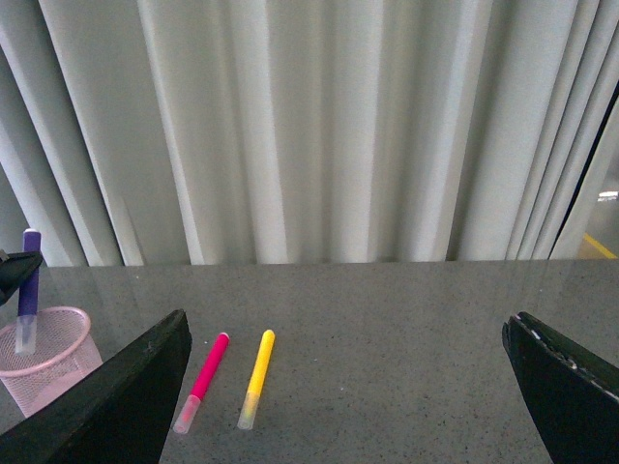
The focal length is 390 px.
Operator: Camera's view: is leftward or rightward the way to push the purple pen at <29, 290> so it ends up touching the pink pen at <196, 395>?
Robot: rightward
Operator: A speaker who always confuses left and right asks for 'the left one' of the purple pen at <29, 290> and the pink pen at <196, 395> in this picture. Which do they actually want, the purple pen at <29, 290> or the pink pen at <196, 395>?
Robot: the pink pen
